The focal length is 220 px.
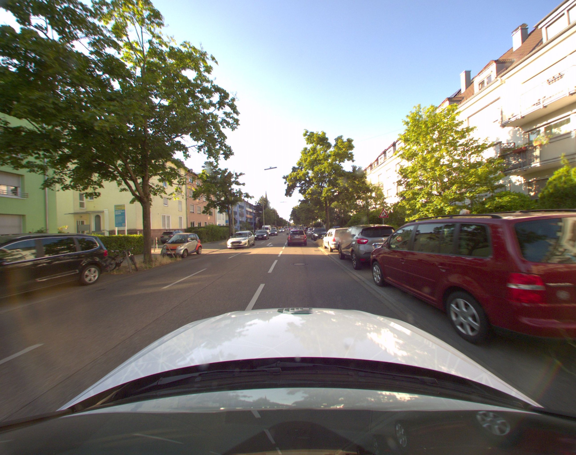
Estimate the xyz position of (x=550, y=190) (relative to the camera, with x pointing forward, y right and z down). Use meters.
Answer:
(9.29, 11.15, -1.50)

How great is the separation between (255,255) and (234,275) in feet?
17.4

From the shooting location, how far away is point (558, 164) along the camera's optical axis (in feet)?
36.6

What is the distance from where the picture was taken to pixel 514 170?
1258 centimetres

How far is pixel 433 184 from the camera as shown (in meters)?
13.6

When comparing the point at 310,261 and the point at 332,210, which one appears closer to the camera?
the point at 310,261

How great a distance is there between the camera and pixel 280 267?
842 cm

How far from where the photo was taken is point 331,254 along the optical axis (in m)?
12.5

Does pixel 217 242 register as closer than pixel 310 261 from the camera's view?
No

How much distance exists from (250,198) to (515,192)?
23.3 metres

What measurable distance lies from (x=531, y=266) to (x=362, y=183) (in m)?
17.5

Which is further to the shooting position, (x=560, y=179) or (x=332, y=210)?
(x=332, y=210)

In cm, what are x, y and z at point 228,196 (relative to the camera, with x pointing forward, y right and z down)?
(2633, -774, -365)

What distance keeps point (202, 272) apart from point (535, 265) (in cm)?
860

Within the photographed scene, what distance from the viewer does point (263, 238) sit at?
103ft

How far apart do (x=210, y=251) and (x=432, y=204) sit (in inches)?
633

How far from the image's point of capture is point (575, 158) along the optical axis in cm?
1007

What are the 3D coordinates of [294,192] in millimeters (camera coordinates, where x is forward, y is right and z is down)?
(19782, 196, -3045)

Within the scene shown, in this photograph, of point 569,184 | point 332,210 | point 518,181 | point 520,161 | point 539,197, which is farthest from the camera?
point 332,210

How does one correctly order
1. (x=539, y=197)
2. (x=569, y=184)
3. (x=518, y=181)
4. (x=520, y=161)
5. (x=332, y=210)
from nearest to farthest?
1. (x=569, y=184)
2. (x=539, y=197)
3. (x=520, y=161)
4. (x=518, y=181)
5. (x=332, y=210)

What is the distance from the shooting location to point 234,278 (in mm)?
6748

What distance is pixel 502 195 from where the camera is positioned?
41.3 feet

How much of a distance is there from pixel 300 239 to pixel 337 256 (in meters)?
6.95
